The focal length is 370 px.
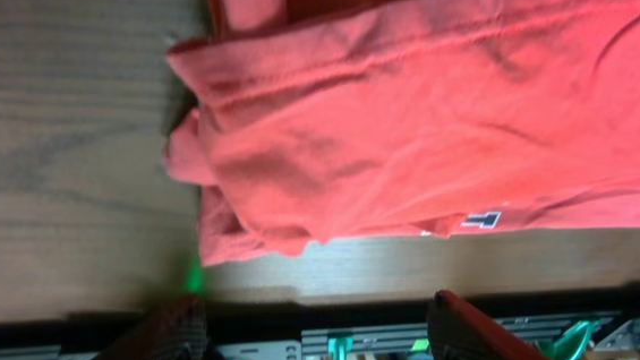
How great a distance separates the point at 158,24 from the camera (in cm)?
15.1

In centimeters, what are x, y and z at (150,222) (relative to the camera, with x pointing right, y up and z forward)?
(-10.9, -2.7, 23.4)

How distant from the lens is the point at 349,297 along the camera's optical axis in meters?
0.321

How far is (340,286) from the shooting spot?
0.309m

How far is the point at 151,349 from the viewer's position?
0.220 feet

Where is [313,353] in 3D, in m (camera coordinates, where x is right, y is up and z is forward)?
(-0.006, -0.162, 0.341)

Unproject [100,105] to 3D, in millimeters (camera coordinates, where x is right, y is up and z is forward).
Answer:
(-105, 36, 175)

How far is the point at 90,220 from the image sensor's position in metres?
0.229

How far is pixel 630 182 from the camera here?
222 millimetres

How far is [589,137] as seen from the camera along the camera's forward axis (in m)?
0.178

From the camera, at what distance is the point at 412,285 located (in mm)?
317

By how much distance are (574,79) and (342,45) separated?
104 mm

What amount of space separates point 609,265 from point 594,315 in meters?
0.060

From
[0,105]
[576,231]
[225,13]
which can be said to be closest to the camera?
[225,13]

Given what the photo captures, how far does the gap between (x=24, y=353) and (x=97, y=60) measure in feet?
0.910

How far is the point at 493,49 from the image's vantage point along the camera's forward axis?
0.142 meters

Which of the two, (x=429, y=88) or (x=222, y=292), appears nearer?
(x=429, y=88)

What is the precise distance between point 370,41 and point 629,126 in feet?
0.466

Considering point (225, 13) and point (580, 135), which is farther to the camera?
point (580, 135)

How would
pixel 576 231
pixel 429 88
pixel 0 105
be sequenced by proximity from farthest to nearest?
1. pixel 576 231
2. pixel 0 105
3. pixel 429 88

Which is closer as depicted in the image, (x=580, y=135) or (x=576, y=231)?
(x=580, y=135)

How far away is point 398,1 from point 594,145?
5.12 inches

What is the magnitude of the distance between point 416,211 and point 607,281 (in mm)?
267
